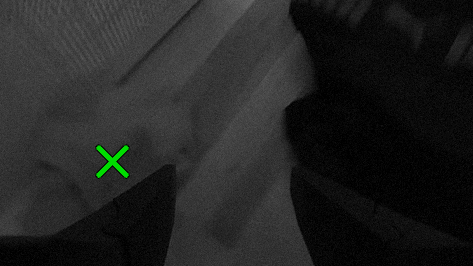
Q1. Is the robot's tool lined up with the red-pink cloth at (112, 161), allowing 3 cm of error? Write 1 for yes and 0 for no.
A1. 0

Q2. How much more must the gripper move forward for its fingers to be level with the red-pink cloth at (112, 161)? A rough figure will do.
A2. about 4 cm

